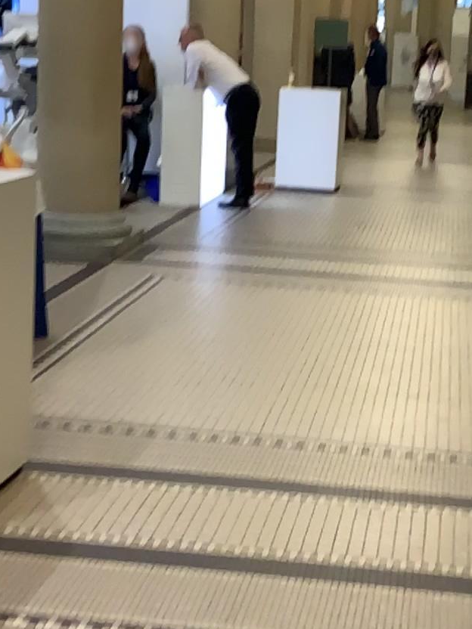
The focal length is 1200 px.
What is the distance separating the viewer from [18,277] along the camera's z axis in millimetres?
3962

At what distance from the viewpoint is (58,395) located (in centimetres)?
487

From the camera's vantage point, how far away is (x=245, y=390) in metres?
5.06

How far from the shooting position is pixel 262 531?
3.65 m

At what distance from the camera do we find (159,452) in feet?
14.1
